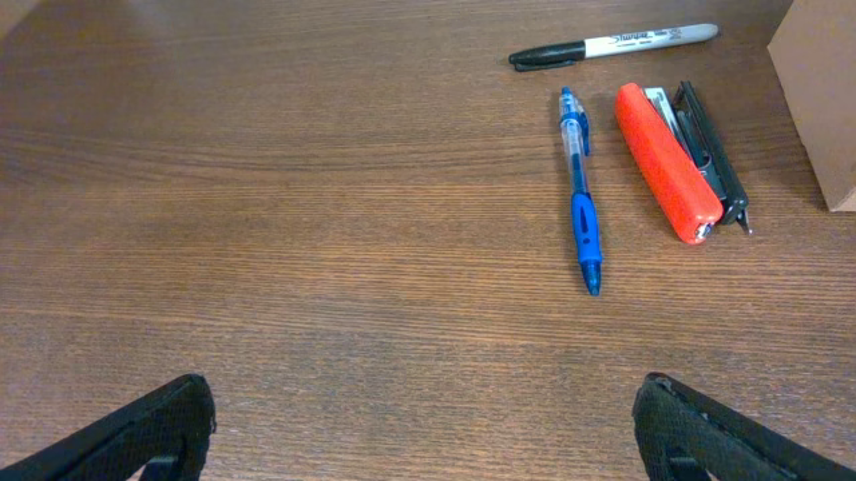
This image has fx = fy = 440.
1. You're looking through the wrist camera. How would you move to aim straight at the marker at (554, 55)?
The offset is 8.5 centimeters right and 5.6 centimeters up.
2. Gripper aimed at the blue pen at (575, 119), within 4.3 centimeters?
No
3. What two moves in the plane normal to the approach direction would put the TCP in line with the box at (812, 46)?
Jog 20.9 centimeters right and 6.5 centimeters up.
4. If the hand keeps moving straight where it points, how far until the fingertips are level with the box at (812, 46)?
18.8 centimeters along the approach axis.
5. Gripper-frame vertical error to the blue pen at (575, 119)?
The TCP, moving up or down in the gripper's own frame to center on the blue pen at (575, 119), needs to go 2.4 centimeters up.
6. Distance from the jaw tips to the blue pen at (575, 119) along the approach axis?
19.4 centimeters ahead.
